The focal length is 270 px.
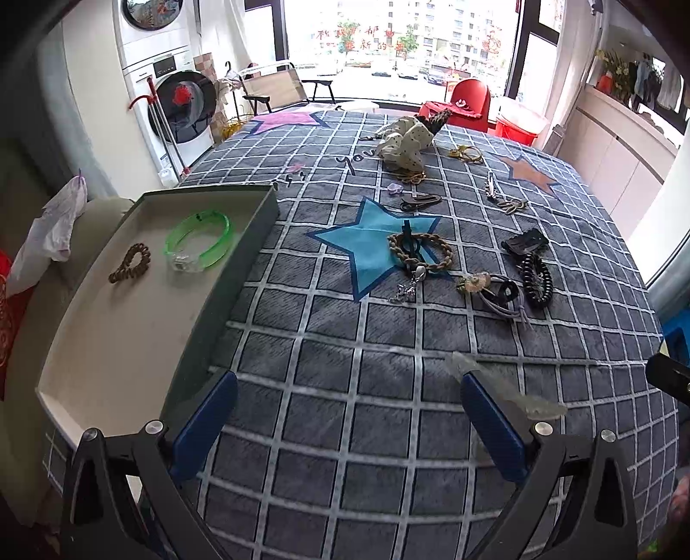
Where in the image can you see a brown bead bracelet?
(130,262)

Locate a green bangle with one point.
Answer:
[199, 244]

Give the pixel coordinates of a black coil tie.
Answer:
[536, 280]

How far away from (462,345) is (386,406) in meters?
0.074

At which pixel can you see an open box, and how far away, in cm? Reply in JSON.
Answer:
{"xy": [130, 328], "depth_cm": 18.7}

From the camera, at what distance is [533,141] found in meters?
1.340

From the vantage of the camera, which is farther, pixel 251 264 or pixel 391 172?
pixel 391 172

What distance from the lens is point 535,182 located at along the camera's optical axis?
336 millimetres

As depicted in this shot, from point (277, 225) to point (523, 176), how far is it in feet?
1.281

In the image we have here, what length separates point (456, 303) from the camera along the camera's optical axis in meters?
0.205

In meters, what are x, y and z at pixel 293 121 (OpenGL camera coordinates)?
(-0.110, 0.350, -0.446)

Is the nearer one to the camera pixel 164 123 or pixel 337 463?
pixel 337 463

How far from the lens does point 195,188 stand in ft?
0.828

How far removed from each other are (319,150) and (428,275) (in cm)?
26.4

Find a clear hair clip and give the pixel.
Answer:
(509,390)

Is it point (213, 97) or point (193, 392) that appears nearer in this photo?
point (193, 392)

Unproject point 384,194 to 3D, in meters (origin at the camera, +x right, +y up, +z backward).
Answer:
(0.043, 0.116, -0.289)

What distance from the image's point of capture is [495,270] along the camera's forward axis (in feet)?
0.737

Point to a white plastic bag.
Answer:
(56, 224)

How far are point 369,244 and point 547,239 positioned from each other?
0.217 m

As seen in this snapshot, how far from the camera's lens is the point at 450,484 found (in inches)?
5.06

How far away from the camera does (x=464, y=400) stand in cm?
10.1

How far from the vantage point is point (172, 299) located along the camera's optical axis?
20.4cm
